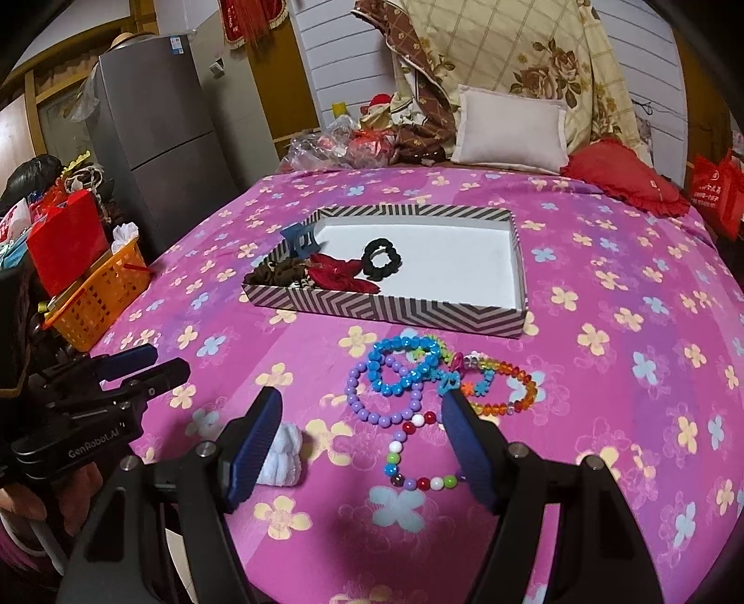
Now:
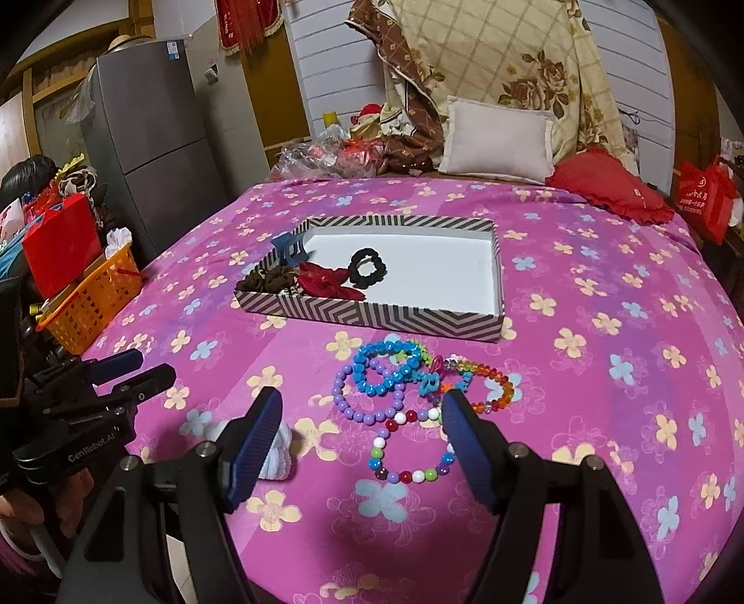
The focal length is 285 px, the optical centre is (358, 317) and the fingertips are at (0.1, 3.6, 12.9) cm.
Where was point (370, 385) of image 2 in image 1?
[386, 385]
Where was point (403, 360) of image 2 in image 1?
[421, 358]
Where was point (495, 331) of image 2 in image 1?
[518, 326]
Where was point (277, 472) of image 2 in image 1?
[286, 477]
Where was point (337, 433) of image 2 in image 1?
[350, 436]
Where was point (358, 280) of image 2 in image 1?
[372, 272]
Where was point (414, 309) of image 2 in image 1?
[432, 303]
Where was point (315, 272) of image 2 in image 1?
[327, 264]
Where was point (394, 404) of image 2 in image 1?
[411, 405]
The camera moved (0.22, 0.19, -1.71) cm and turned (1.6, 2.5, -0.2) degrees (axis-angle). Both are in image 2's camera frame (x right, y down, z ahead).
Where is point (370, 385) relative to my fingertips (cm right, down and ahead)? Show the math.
Same point in image 1: (386, 385)
Lens distortion: small
Without the rotation = (386, 385) rotated by (-1.6, -2.5, 0.2) degrees = (373, 393)
Shift in y = 393 - 385 = 8 px, too small to triangulate
Estimated depth ≈ 24.6 cm
Right of the camera = (x - centre x) * depth / focal length = (370 - 358) * 24.6 / 285 = 1.0 cm
Down from the camera = (y - centre y) * depth / focal length = (385 - 317) * 24.6 / 285 = 5.9 cm
From the fingertips = (right, down, depth) - fingertips = (1.0, 5.9, 24.6) - (0.1, 3.6, 12.9) = (0.9, 2.3, 11.7) cm
If I closed now, would that point be between the fingertips? no
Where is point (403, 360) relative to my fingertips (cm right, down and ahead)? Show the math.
Same point in image 1: (421, 358)
Lens distortion: small
Without the rotation = (421, 358) rotated by (-1.6, -2.5, 0.2) degrees = (408, 366)
Shift in y = 366 - 360 = 6 px, too small to triangulate
Estimated depth ≈ 26.2 cm
Right of the camera = (x - centre x) * depth / focal length = (403 - 358) * 26.2 / 285 = 4.1 cm
Down from the camera = (y - centre y) * depth / focal length = (360 - 317) * 26.2 / 285 = 4.0 cm
From the fingertips = (right, down, depth) - fingertips = (4.1, 4.0, 26.2) - (0.1, 3.6, 12.9) = (4.0, 0.4, 13.3) cm
If I closed now, would that point be between the fingertips? no
